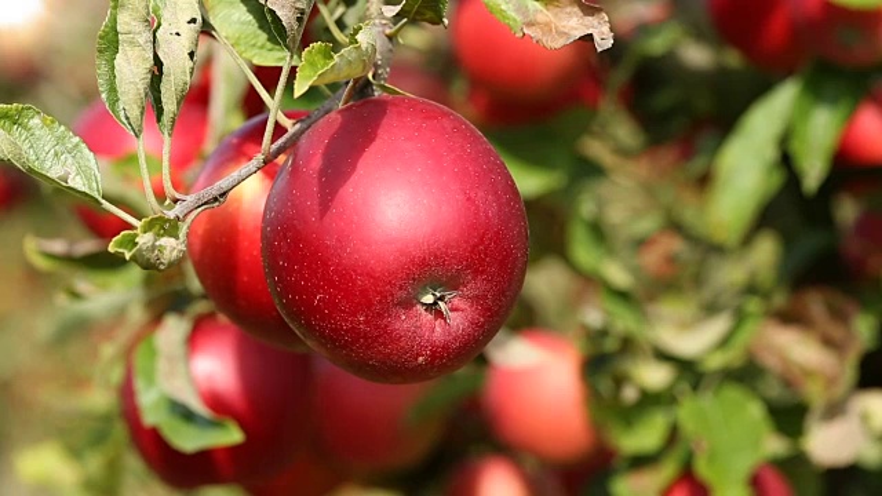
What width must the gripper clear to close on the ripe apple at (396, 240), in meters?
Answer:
0.073 meters
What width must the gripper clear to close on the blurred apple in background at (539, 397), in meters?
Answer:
0.071 meters
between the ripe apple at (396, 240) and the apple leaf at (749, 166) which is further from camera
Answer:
the apple leaf
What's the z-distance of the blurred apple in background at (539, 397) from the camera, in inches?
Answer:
37.0 inches
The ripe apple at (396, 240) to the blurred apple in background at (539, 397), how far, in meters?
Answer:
0.434 meters
